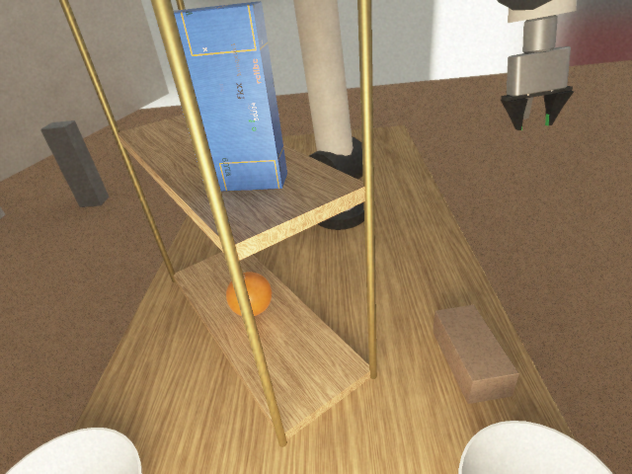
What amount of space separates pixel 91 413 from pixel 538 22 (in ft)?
2.845

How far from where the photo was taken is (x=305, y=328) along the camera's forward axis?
67.5 cm

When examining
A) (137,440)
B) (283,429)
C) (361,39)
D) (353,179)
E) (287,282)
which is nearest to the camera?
(361,39)

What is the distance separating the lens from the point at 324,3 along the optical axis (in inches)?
28.29

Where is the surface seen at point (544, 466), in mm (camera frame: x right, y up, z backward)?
(268, -270, -459)

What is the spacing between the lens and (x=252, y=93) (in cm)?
37.3

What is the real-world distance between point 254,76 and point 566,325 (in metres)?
1.615

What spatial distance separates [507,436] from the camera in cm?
46.8

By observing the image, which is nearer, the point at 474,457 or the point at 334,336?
the point at 474,457

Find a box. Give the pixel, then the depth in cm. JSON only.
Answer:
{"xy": [235, 93], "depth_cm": 37.5}

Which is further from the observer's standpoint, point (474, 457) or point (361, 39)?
point (474, 457)

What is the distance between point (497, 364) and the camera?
53.9cm

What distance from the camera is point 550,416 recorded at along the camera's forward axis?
1.728 ft

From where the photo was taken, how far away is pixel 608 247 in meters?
1.863

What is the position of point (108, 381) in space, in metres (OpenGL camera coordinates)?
(-0.343, -0.239, -0.645)

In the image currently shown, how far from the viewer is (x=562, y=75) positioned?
569mm

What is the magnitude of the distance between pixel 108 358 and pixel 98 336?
0.540 ft

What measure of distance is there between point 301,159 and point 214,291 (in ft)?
1.305
